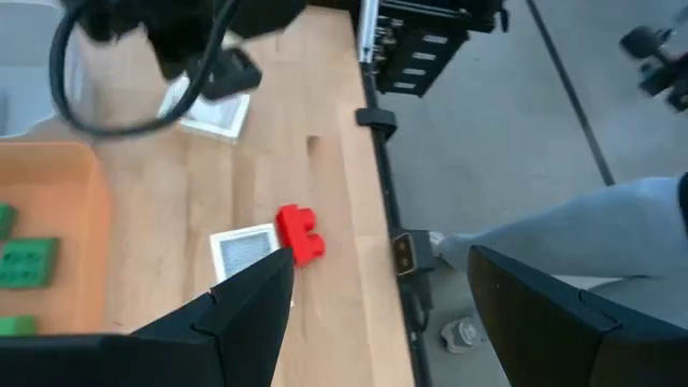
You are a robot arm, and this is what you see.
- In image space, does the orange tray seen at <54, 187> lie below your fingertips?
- No.
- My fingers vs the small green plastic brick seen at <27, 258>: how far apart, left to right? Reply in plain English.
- Roughly 29.0 centimeters left for the small green plastic brick seen at <27, 258>.
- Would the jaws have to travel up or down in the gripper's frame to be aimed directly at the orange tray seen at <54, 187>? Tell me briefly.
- It's down.
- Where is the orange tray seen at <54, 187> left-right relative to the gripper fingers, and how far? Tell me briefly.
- It comes to 30.7 centimeters left.
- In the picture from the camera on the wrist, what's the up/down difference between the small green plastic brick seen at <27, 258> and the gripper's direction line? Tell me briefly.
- 9.8 centimeters down relative to the gripper axis.
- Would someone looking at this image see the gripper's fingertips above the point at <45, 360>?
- Yes.
